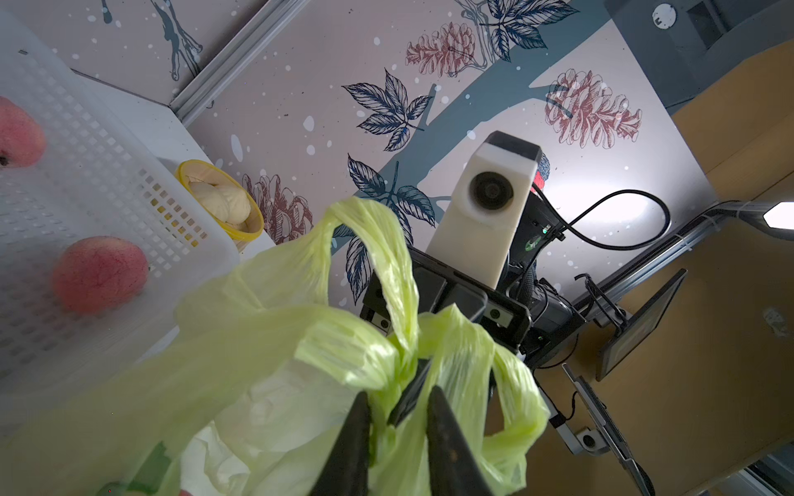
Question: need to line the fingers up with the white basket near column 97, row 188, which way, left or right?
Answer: Left.

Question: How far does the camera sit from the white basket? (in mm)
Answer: The white basket sits about 324mm away.

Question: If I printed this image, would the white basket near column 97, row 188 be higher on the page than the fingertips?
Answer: Yes.

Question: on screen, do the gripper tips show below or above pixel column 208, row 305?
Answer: The gripper tips appear below pixel column 208, row 305 in the camera image.

